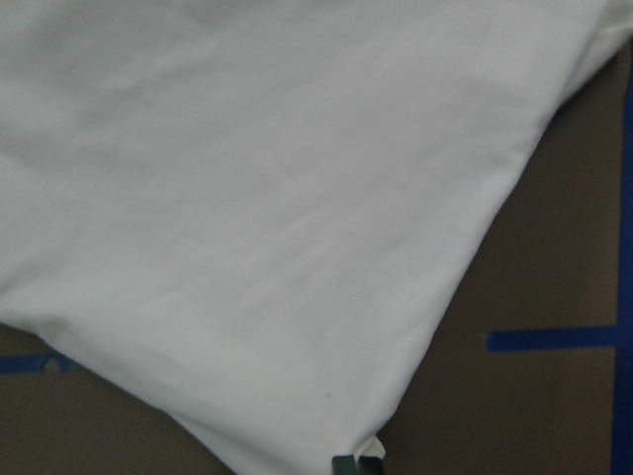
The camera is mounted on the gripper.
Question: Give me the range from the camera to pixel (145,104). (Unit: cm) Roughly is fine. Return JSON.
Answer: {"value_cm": 20}

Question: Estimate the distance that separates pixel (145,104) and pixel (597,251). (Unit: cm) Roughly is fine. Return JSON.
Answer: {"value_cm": 20}

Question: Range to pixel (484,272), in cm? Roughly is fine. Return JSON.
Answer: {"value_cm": 20}

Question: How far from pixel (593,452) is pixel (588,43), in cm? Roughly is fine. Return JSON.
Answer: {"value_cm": 18}

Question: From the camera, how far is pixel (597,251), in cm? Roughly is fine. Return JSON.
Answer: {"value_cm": 19}

